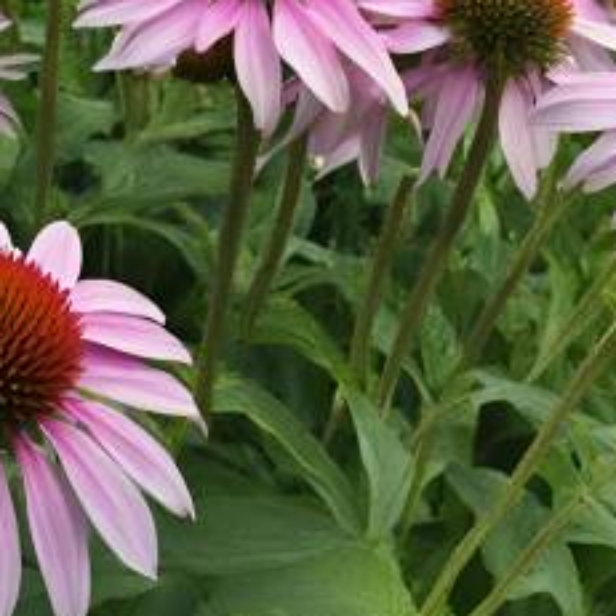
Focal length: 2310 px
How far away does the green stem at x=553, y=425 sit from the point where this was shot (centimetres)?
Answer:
48.8
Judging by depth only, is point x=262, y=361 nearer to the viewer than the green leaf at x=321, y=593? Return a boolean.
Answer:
False
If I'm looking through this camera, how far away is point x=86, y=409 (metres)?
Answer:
0.429
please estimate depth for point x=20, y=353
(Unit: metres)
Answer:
0.427
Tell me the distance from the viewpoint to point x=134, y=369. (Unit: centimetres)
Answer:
43.6
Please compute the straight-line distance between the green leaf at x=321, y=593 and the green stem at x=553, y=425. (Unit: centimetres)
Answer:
6.1
